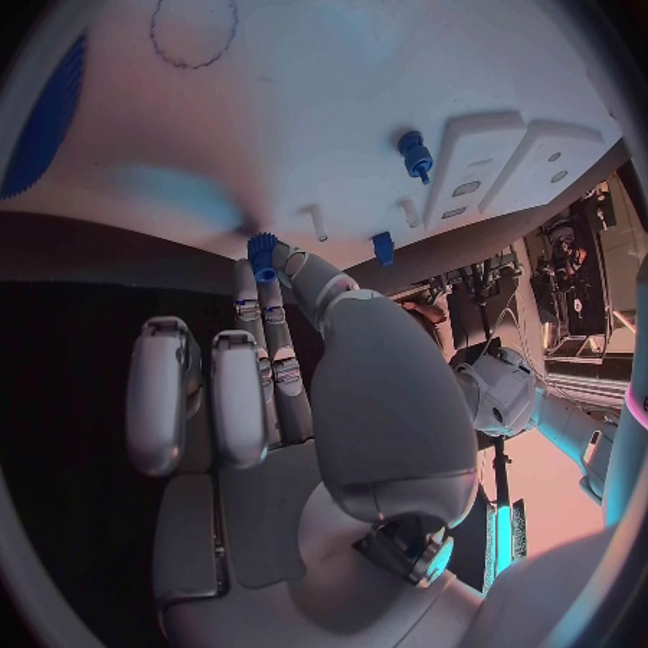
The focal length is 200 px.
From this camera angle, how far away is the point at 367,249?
216mm

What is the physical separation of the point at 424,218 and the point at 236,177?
0.17 m

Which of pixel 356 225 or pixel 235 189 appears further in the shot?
pixel 356 225

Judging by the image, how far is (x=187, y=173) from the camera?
62mm

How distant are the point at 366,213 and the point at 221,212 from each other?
0.344 ft

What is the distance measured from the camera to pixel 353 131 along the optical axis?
0.231 feet

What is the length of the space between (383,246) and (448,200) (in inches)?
2.78

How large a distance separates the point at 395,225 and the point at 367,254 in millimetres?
61

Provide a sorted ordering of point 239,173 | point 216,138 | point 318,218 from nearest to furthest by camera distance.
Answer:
point 216,138
point 239,173
point 318,218

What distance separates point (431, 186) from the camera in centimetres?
11.8

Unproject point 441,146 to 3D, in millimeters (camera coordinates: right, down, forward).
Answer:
(67, -81, 81)

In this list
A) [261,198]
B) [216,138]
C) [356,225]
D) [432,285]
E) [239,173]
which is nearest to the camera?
[216,138]

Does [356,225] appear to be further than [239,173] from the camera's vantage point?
Yes

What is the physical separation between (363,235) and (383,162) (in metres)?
0.09

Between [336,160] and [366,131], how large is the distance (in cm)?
2.0

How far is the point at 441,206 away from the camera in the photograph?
133mm

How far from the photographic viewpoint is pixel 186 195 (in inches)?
2.81

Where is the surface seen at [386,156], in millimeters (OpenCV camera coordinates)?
(34, -73, 88)

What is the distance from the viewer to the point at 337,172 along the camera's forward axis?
0.09m

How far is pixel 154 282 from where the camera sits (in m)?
0.14

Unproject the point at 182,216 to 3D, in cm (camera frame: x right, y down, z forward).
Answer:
(-7.6, -4.7, 8.3)

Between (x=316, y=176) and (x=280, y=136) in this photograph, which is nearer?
(x=280, y=136)

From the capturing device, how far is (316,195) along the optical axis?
0.11 m
